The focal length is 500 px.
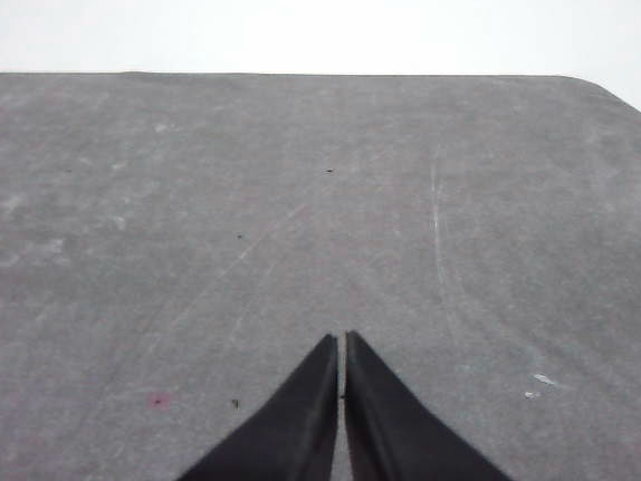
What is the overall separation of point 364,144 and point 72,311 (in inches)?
12.05

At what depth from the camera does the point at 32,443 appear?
0.232 meters

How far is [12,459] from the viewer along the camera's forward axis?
0.225m

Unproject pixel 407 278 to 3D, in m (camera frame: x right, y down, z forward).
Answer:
(0.056, 0.025, 0.327)

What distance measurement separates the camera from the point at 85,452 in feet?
0.748

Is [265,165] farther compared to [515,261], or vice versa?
[265,165]

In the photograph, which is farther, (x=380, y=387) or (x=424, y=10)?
(x=424, y=10)

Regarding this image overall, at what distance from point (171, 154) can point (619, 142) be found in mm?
447

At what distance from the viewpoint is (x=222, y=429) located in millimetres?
237

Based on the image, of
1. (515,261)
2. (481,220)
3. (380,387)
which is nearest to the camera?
(380,387)

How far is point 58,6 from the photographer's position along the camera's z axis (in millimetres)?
635

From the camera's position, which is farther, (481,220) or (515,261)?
(481,220)

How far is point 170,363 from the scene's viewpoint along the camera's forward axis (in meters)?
0.269

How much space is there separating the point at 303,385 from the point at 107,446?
0.572 ft

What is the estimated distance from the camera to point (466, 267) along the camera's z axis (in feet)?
1.107

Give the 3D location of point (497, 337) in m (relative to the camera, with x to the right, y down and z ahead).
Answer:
(0.100, 0.055, 0.284)

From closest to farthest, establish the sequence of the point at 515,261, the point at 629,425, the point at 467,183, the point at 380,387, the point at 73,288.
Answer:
1. the point at 380,387
2. the point at 629,425
3. the point at 73,288
4. the point at 515,261
5. the point at 467,183

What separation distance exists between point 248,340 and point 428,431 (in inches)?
8.35

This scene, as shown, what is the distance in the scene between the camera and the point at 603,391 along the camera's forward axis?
25.3 cm

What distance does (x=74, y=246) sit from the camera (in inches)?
13.98

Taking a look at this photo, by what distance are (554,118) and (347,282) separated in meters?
0.380

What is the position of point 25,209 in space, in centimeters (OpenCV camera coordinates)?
(-22.4, -2.4, 39.4)

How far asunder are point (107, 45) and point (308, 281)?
1.678 feet
